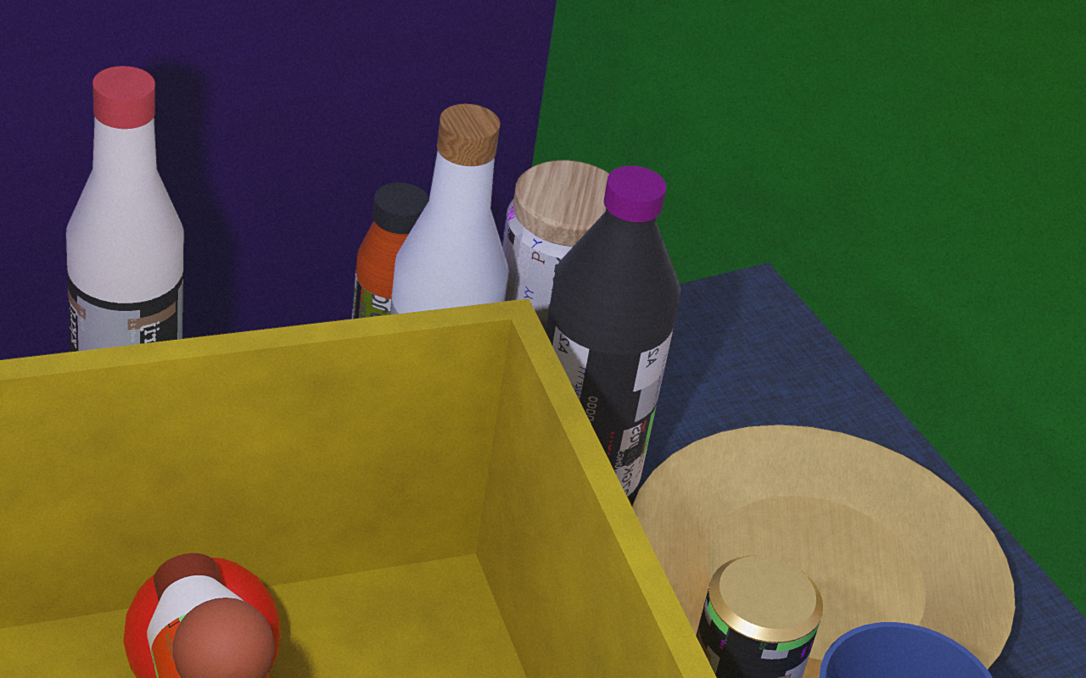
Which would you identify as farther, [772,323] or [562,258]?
[772,323]

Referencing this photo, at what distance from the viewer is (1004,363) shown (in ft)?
8.146

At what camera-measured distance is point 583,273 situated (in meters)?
1.044

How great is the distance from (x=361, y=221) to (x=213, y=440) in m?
0.634

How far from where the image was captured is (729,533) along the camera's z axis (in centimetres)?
114.4

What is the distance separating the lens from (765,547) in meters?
1.139

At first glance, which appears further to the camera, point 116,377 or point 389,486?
point 389,486

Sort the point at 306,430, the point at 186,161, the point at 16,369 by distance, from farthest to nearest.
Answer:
the point at 186,161, the point at 306,430, the point at 16,369

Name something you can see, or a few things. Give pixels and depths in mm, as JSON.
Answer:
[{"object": "ball", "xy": [223, 641], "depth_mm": 847}, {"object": "plate", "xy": [831, 530], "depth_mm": 1156}]

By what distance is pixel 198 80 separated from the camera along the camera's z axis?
1.446 meters

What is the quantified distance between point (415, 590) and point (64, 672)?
7.33 inches

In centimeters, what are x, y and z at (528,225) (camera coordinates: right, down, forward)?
(-0.8, -6.1, 110.5)

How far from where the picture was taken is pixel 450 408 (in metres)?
1.027

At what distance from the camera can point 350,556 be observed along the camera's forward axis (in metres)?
1.076

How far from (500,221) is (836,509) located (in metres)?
0.583

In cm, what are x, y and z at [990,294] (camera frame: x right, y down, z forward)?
(56.6, -5.6, 258.5)

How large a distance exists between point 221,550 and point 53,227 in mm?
503

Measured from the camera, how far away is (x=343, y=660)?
1.039m
